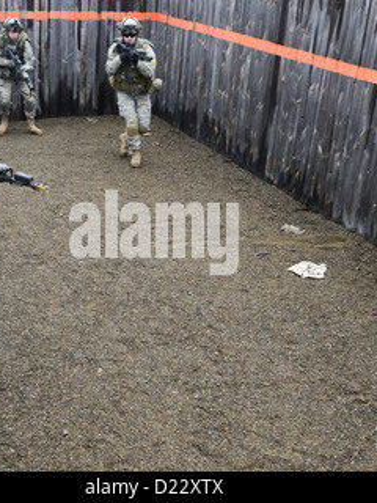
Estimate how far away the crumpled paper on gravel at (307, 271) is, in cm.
605.9
